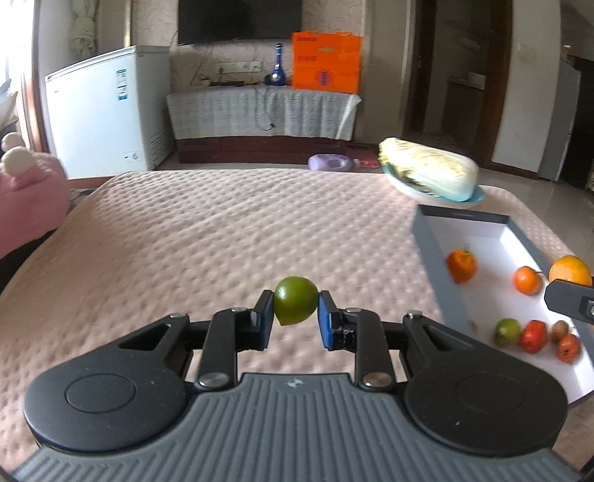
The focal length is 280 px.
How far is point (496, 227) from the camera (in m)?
0.355
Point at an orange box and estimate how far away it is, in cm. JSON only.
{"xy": [327, 63], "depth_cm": 144.2}
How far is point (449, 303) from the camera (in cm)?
23.4
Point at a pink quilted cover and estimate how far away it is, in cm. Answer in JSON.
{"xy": [223, 237], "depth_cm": 34.9}
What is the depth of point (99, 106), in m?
1.302
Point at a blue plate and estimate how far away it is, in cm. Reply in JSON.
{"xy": [474, 197], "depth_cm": 43.9}
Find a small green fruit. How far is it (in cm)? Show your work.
Pixel: (295, 299)
Edge pixels: (296, 276), (296, 324)
Apparent size = 324 - 276 = 48 px
Physical size ≈ 2.7 cm
Distance = focal length * physical size / apparent size = 280 * 2.7 / 48 = 15.8 cm
